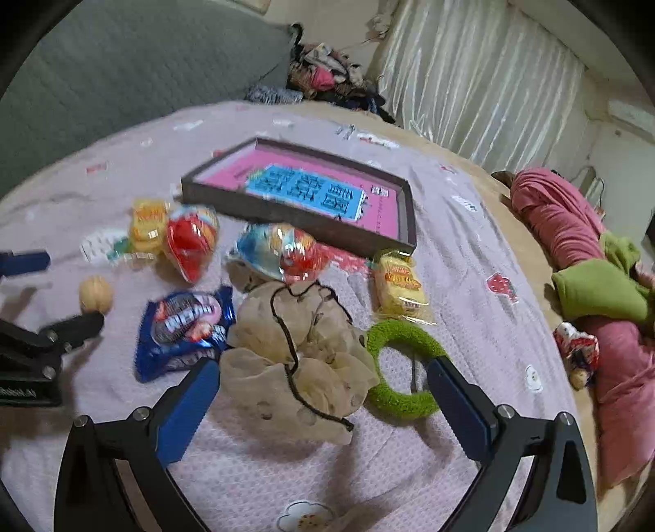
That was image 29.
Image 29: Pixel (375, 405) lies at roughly 15.3cm from the camera.
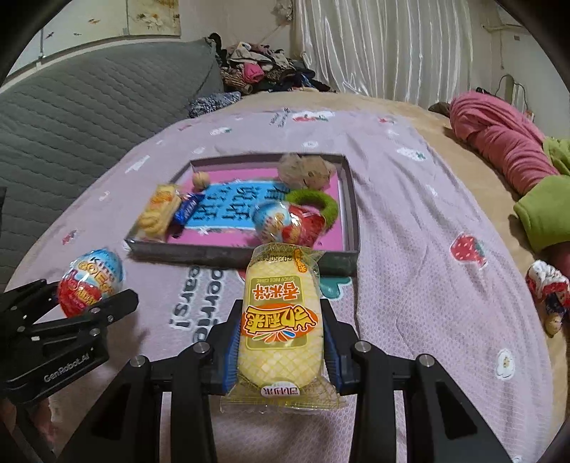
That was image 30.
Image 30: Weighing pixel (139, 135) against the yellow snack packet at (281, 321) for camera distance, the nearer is the yellow snack packet at (281, 321).
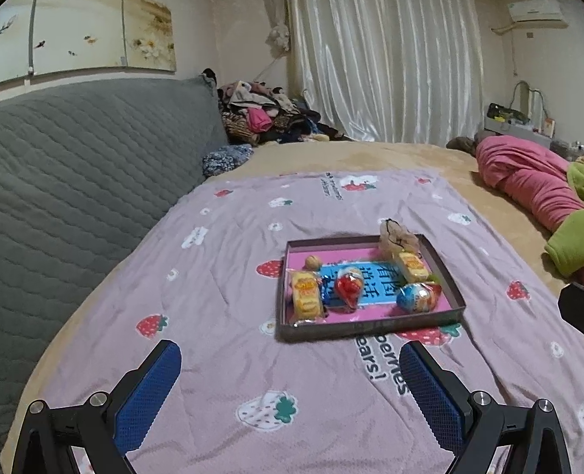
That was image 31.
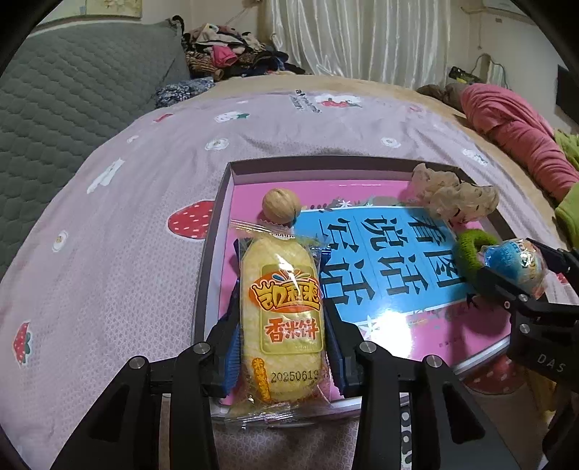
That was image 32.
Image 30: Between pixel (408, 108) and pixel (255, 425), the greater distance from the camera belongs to pixel (408, 108).
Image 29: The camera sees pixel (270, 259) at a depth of 18.3cm.
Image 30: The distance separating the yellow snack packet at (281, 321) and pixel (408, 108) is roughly 138.1cm.
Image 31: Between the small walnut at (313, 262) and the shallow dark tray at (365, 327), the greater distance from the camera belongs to the small walnut.
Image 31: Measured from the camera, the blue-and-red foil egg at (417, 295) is 35.4cm away.
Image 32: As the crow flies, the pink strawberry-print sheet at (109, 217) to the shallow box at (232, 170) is 16.7cm.
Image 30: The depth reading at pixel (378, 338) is 16.2cm.
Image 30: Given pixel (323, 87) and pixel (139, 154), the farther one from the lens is pixel (323, 87).
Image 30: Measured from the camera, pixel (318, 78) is 176.7cm away.
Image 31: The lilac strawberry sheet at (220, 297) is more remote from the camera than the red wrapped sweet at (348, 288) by 6.0cm.
